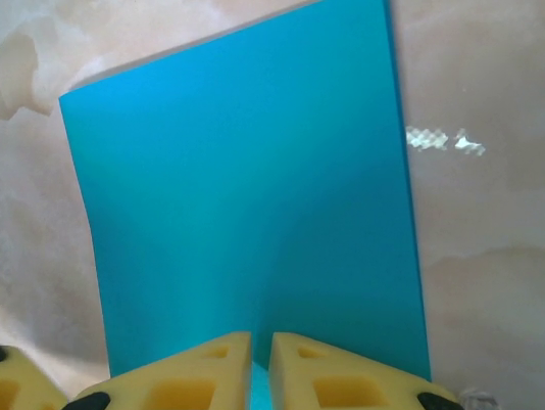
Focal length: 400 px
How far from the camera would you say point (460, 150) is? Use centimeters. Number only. 6.6
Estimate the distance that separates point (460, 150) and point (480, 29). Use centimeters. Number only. 1.9
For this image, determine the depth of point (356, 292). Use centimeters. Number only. 7.9
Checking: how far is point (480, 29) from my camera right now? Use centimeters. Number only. 6.2
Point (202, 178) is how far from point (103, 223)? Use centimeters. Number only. 4.4
